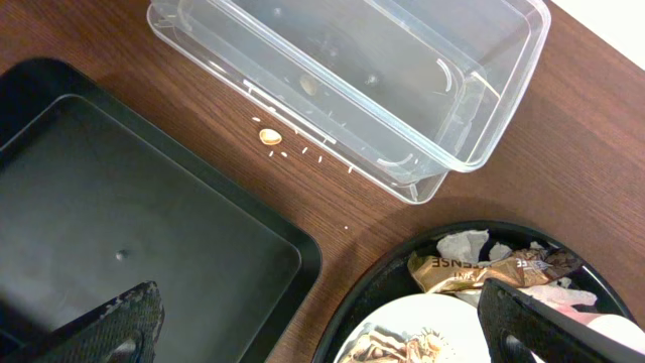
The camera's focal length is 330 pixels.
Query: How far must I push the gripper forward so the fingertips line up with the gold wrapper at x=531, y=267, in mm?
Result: 152 mm
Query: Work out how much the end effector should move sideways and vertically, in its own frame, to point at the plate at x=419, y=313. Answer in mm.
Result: Right 84 mm, down 156 mm
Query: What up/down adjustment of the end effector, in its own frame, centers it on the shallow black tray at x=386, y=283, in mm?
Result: Down 142 mm
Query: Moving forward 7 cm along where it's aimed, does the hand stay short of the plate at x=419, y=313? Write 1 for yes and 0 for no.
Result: 1
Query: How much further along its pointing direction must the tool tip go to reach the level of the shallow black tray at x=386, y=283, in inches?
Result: 6.2 in
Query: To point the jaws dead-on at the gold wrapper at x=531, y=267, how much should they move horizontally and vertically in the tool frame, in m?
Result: Right 0.182 m, down 0.120 m
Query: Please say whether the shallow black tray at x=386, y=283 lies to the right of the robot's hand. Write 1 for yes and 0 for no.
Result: 1
